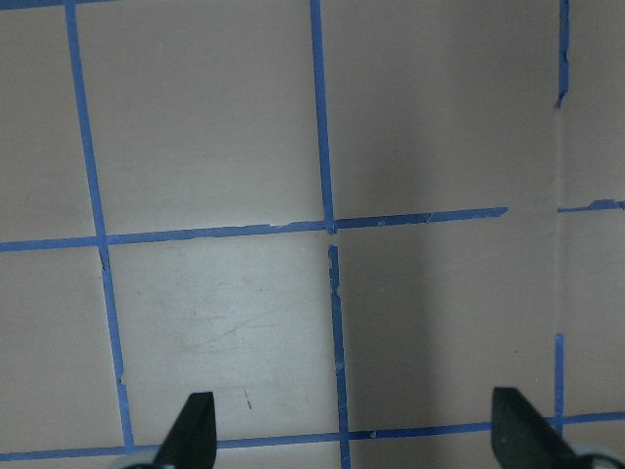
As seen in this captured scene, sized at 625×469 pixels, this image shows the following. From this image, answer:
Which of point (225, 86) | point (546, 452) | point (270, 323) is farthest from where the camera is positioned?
point (270, 323)

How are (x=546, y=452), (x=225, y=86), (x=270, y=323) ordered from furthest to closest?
(x=270, y=323), (x=225, y=86), (x=546, y=452)

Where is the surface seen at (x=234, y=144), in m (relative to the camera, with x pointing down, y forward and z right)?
(-0.094, 0.461, -0.082)

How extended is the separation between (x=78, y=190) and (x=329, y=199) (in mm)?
259

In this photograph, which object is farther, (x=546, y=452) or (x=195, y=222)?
(x=195, y=222)

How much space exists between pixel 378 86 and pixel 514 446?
15.23 inches

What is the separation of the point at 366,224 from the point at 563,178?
20.9 cm

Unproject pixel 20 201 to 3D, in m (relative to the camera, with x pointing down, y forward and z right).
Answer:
(-0.036, 0.468, -0.305)

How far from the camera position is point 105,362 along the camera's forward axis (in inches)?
19.43

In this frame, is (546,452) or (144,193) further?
(144,193)

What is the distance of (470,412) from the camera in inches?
19.84

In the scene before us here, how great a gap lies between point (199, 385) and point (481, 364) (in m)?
0.31

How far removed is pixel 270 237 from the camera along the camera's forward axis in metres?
0.47

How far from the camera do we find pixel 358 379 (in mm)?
498

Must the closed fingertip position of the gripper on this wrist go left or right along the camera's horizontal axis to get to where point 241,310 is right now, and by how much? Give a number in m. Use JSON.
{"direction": "left", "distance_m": 0.091}

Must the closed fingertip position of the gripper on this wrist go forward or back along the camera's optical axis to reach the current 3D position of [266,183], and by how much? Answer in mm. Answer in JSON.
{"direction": "forward", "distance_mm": 306}

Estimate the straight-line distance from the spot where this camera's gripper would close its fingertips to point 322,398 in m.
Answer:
0.36

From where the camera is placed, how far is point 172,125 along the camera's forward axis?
0.46 m

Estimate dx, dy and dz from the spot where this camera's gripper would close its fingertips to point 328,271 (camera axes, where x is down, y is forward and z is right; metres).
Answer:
(-0.021, 0.320, 0.002)

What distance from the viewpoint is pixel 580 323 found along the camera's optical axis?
1.608 ft

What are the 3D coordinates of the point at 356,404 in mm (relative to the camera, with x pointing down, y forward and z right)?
(186, 502, 46)

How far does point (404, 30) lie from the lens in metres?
0.45

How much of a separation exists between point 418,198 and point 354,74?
0.463 feet

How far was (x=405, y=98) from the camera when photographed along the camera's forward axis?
1.494 feet

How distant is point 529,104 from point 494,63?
5.5cm

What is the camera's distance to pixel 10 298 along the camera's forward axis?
48.3 cm

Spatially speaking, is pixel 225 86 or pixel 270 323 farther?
pixel 270 323
